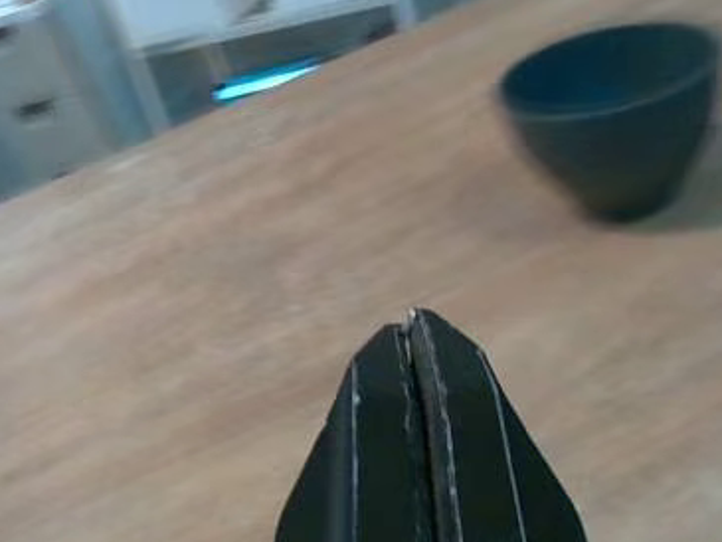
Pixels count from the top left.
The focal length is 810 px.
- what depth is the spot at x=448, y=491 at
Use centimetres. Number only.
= 7.4
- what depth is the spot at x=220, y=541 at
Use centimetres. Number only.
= 27.6
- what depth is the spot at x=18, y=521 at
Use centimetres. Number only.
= 31.9
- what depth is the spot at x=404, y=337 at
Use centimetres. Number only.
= 9.4
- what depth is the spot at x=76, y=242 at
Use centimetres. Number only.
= 53.7
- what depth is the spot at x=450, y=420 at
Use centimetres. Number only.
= 8.0
